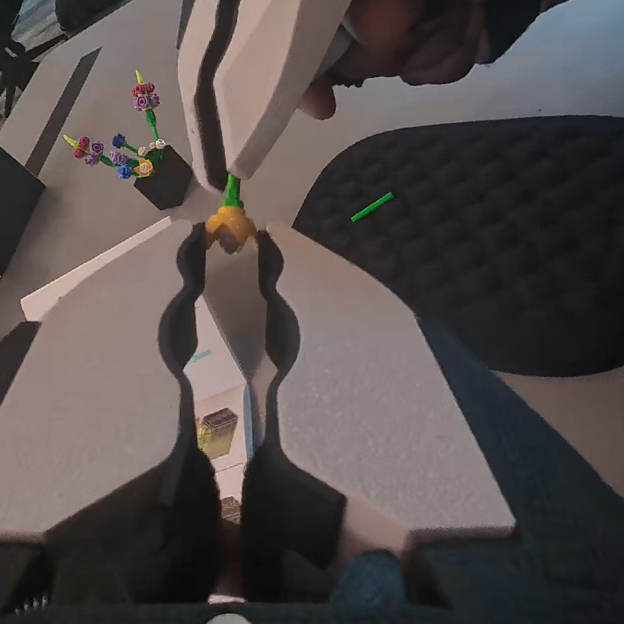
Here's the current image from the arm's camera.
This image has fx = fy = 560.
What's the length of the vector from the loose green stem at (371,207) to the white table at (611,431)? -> 0.143 metres
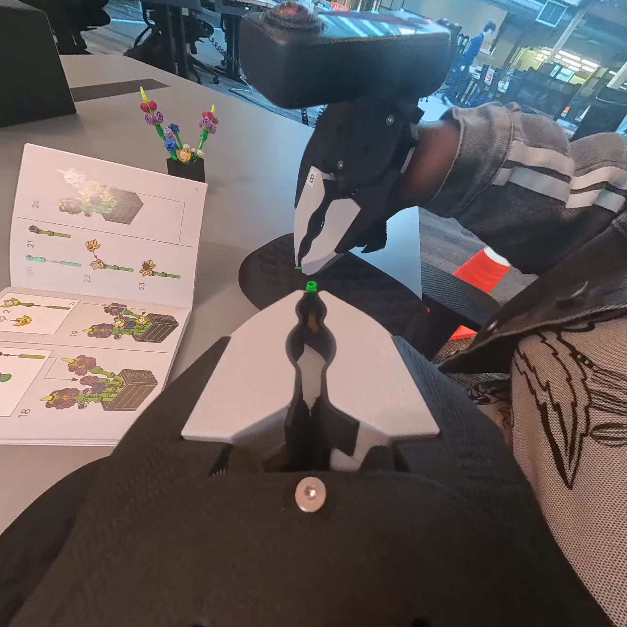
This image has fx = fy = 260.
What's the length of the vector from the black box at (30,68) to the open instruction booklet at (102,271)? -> 0.335 metres
